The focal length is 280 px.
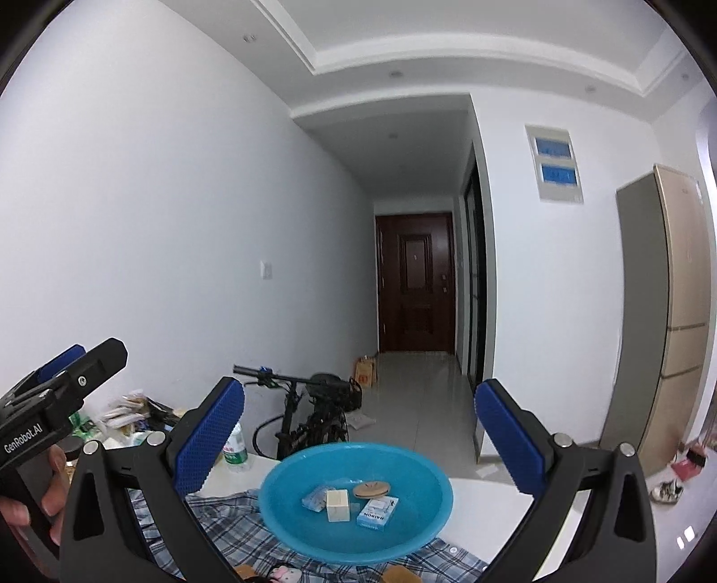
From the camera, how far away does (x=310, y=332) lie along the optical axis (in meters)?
2.049

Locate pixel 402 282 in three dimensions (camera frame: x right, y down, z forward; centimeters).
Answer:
(70.3, -26.7, 423.6)

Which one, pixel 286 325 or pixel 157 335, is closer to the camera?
pixel 157 335

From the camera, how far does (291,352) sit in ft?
5.806

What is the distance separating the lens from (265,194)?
1451 millimetres

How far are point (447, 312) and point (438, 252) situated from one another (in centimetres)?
93.6

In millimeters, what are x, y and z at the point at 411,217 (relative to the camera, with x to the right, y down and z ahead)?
(847, -1281, 4112)

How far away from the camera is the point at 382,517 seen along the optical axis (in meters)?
0.404

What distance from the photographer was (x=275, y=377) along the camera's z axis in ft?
3.323

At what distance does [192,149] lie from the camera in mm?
882

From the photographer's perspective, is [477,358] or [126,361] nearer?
[126,361]

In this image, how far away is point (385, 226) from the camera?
4.244m

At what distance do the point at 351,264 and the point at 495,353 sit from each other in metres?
1.964

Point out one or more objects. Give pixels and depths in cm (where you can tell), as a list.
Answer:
- pale blue packet [314,497]: 46.1 cm
- cream cube [338,504]: 41.6 cm
- round wooden disc [371,489]: 48.8 cm
- plaid cloth [224,524]
- water bottle [235,449]
- fridge [667,314]

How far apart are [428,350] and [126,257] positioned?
4.127 metres

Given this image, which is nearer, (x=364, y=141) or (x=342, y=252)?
(x=364, y=141)

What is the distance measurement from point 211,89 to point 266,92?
0.552m

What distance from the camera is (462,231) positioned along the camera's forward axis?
3.127 metres
